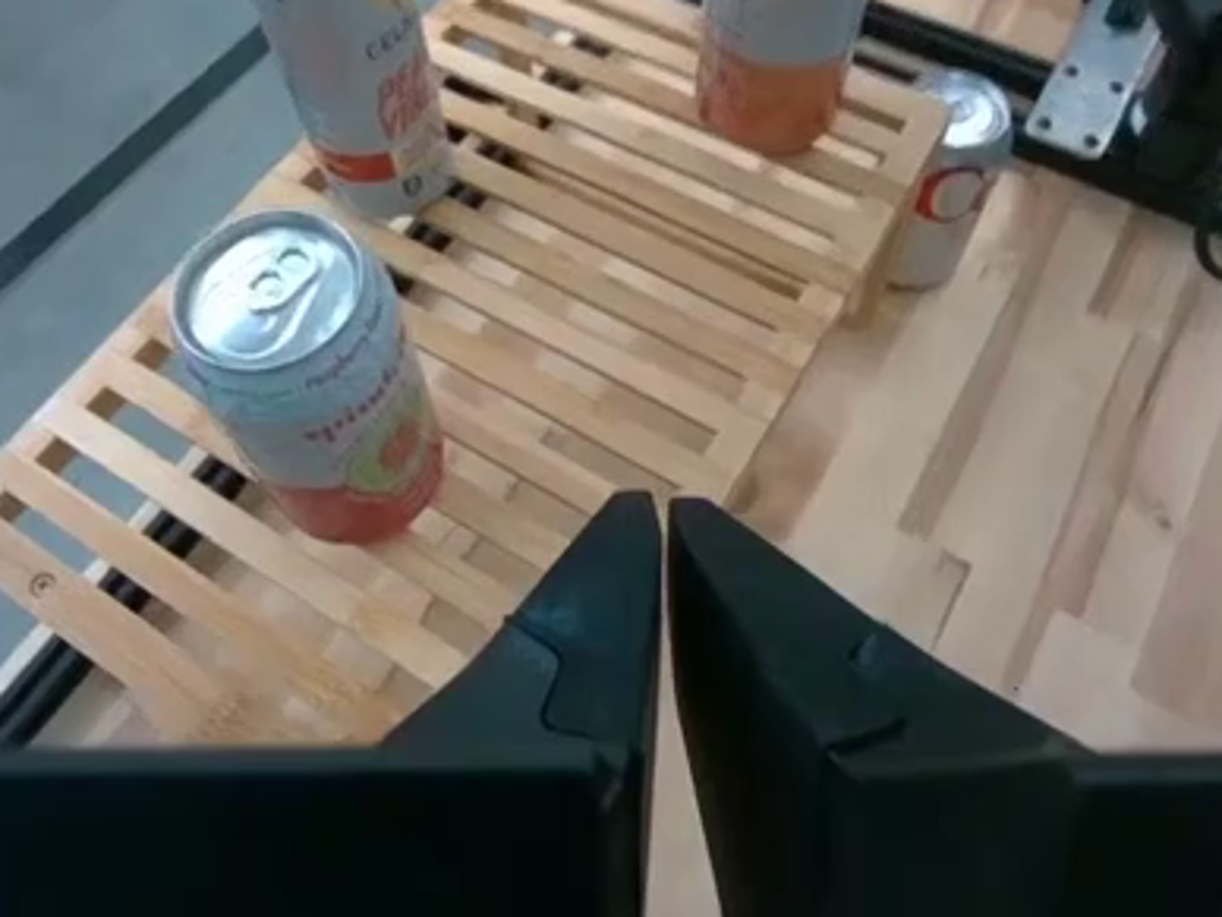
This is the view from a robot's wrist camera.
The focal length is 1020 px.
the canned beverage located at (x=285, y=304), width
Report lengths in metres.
0.055m

